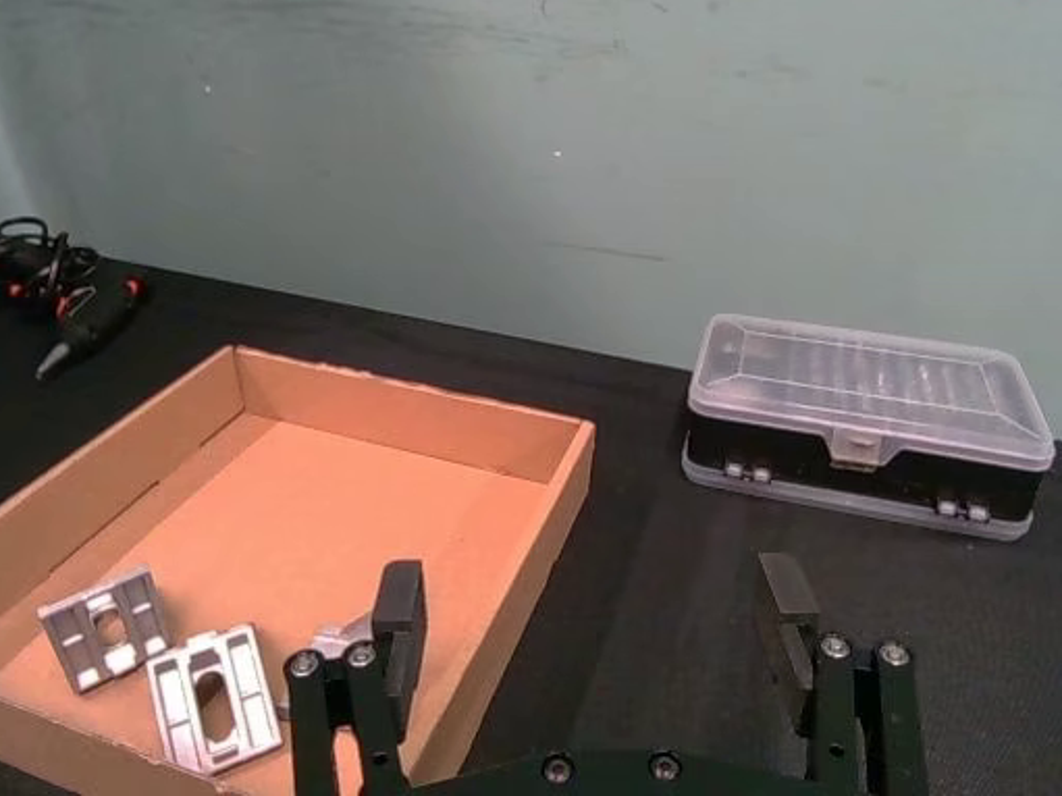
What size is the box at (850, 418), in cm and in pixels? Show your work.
Actual size ≈ 15.3 cm
Endpoints: (691, 389), (1051, 455)
Apparent size = √((1051 - 691)² + (455 - 389)²) = 366 px
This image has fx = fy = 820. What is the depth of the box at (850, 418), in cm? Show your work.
Depth = focal length × actual size / apparent size = 820 × 15.3 / 366 = 34.3 cm
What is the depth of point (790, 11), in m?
0.634
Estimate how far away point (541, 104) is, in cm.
74.5
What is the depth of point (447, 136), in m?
0.795
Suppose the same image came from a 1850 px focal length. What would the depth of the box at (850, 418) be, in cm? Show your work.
Depth = focal length × actual size / apparent size = 1850 × 15.3 / 366 = 77.3 cm
